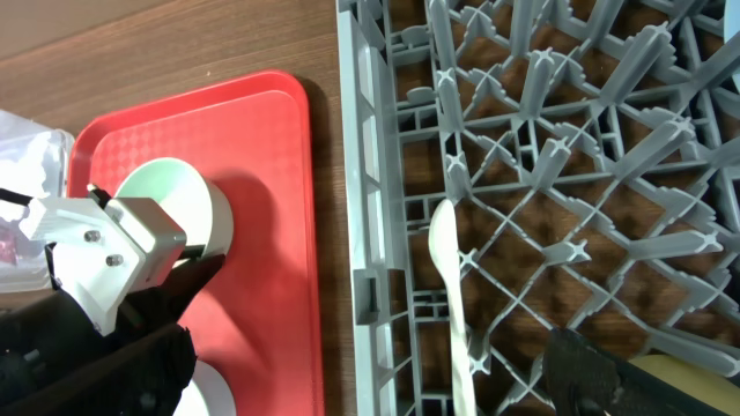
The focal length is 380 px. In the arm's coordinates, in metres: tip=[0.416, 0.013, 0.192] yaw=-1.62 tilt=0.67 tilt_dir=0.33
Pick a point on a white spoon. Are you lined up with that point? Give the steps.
White spoon: at (454, 298)
Going straight down, the gripper lands at: (440, 302)
Error right in the picture ≈ 0.012 m
Error up in the picture ≈ 0.005 m
Picture right, in the arm's axes = (cos(yaw), sin(yaw)) = (cos(-1.62), sin(-1.62)) = (-0.049, -0.999)
Picture up, in the arm's axes = (-sin(yaw), cos(yaw)) = (0.999, -0.049)
Move = error right × picture right + error up × picture up = 0.012 × (-0.049, -0.999) + 0.005 × (0.999, -0.049) = (0.004, -0.012) m
New position = tip + move = (0.416, 0.013) + (0.004, -0.012) = (0.420, 0.001) m
Length of the move = √(0.004² + (-0.012)²) = 0.013 m
Lined up (within 0.02 m)? 0.013 < 0.02, so yes
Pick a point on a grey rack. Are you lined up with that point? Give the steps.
Grey rack: at (361, 150)
Going straight down, the gripper lands at: (440, 302)
Error right in the picture ≈ -0.035 m
Error up in the picture ≈ 0.090 m
Picture right, in the arm's axes = (cos(yaw), sin(yaw)) = (cos(-1.62), sin(-1.62)) = (-0.049, -0.999)
Picture up, in the arm's axes = (-sin(yaw), cos(yaw)) = (0.999, -0.049)
Move = error right × picture right + error up × picture up = -0.035 × (-0.049, -0.999) + 0.090 × (0.999, -0.049) = (0.092, 0.031) m
New position = tip + move = (0.416, 0.013) + (0.092, 0.031) = (0.508, 0.044) m
Length of the move = √(0.092² + 0.031²) = 0.097 m
Lined up (within 0.02 m)? 0.097 ≥ 0.02, so no
